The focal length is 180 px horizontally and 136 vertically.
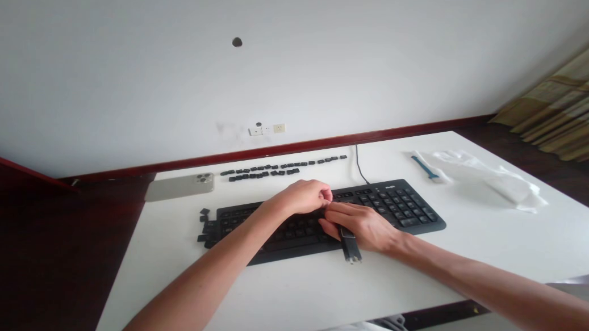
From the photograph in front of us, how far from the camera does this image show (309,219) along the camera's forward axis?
33.3cm

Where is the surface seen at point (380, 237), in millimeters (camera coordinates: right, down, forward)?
(131, 145, 268)

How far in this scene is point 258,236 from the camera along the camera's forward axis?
0.770 ft

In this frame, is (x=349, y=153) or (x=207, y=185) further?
(x=349, y=153)

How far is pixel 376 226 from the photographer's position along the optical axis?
27.1 centimetres

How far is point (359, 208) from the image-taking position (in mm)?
288

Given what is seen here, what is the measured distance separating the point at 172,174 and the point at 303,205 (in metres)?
0.398

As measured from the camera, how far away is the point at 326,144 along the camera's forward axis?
1.501 m

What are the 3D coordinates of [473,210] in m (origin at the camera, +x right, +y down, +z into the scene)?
(0.369, 0.123, 0.384)

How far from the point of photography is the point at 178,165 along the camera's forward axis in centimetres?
135.1

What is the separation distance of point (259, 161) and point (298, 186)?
0.214 meters

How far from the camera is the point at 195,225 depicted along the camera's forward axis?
334mm

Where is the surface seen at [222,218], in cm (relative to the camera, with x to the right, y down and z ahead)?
(-14.7, 14.3, 34.0)

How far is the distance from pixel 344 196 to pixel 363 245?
0.136 meters

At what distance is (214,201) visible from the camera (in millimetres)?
387

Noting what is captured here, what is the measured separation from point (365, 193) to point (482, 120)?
2172 mm

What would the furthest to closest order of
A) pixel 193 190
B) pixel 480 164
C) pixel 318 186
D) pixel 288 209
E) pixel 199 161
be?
pixel 199 161, pixel 480 164, pixel 193 190, pixel 318 186, pixel 288 209

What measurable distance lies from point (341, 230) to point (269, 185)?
217 millimetres

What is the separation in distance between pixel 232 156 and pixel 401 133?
149.0cm

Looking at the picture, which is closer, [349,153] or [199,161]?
[349,153]

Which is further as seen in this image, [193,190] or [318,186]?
[193,190]

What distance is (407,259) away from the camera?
0.268 meters

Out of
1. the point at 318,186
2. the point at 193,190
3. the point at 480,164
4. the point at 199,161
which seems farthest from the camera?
the point at 199,161
